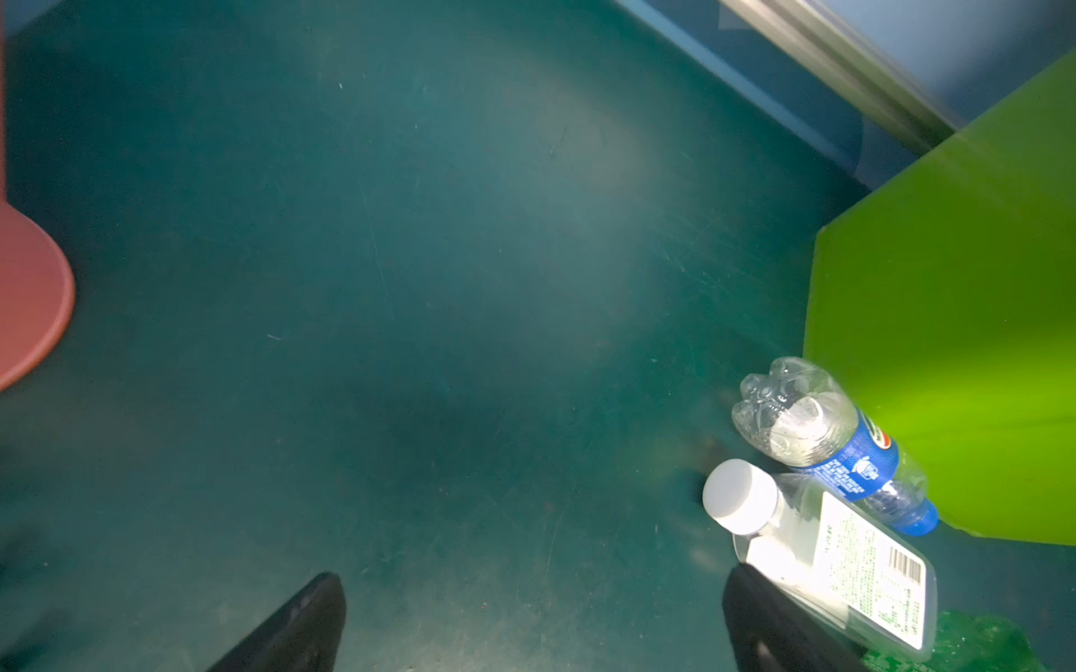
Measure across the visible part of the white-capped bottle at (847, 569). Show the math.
Actual size ~ 16.1 cm
Endpoints: (711, 473), (935, 631)
Size in pixels = sqrt((935 - 711)**2 + (631 - 473)**2) = 274 px
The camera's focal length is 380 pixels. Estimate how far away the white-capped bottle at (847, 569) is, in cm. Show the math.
Depth = focal length * actual size / size in pixels = 380 * 16.1 / 274 = 22.3 cm
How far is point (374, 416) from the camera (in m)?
0.20
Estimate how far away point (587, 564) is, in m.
0.21
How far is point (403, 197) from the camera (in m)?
0.23
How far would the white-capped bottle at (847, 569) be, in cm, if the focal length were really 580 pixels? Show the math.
Depth = focal length * actual size / size in pixels = 580 * 16.1 / 274 = 34.1 cm
